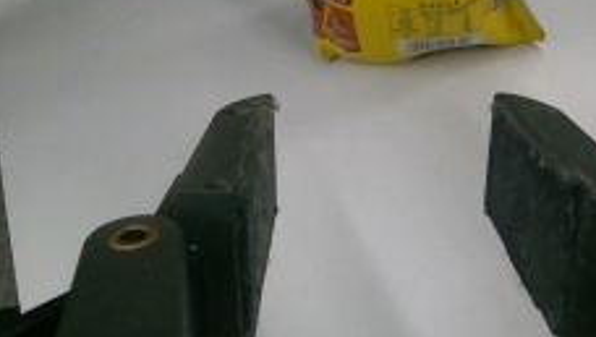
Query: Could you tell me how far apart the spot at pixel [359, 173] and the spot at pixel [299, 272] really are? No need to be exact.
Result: 44mm
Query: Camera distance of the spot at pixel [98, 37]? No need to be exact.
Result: 304mm
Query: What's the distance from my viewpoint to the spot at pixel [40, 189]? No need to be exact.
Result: 260mm
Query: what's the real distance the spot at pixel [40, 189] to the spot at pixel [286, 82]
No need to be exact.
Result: 118mm
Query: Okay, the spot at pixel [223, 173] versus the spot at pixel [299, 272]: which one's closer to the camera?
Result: the spot at pixel [223, 173]
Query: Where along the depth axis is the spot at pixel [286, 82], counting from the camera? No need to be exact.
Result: 254mm
